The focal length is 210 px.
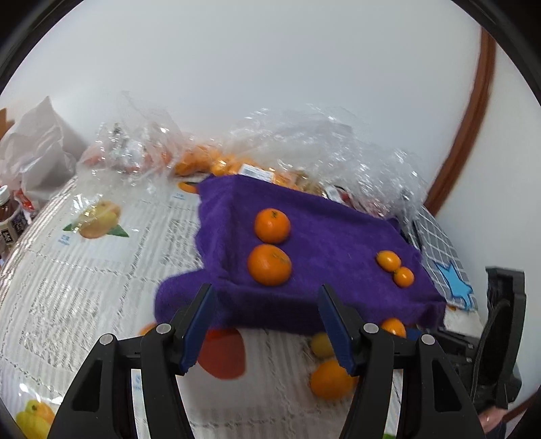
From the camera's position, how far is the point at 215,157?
34.9 centimetres

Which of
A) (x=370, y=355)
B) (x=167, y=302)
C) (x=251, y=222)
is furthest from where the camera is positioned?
(x=251, y=222)

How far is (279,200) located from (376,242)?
0.640ft

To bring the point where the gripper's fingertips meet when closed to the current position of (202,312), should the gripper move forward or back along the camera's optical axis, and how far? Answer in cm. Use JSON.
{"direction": "back", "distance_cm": 4.3}

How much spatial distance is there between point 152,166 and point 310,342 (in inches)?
11.35

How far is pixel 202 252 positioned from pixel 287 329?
0.351 ft

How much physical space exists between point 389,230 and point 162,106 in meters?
0.522

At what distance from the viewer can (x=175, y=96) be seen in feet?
1.044

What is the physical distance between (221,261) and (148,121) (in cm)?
24.8

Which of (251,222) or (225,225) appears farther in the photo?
(251,222)

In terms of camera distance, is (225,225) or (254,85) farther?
(254,85)

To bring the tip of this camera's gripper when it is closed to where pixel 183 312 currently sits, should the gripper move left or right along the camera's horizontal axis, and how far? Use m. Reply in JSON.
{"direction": "left", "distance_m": 0.037}

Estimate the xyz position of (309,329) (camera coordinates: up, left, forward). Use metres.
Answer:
(-0.084, -0.036, 0.166)

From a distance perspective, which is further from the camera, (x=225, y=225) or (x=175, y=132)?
(x=175, y=132)

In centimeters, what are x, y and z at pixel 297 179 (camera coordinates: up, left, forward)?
(10.3, -5.6, 38.5)

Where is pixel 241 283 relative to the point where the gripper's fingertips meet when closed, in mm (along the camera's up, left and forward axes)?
(-11, 23, 56)

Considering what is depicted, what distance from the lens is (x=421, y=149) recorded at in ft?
1.547

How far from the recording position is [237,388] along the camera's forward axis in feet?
0.378

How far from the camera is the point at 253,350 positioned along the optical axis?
0.476ft

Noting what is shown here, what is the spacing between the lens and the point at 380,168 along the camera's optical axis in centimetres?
38.1

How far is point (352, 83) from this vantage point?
1.141 ft

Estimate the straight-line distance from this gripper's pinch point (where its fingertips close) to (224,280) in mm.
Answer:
33

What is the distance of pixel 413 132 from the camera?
1.423ft

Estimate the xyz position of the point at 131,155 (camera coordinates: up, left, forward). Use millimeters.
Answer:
(109, 189, 227)

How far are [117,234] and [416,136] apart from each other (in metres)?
0.714

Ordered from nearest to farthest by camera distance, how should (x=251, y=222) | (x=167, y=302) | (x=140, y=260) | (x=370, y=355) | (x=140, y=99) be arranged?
1. (x=370, y=355)
2. (x=167, y=302)
3. (x=140, y=260)
4. (x=251, y=222)
5. (x=140, y=99)

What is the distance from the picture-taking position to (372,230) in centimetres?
36.0
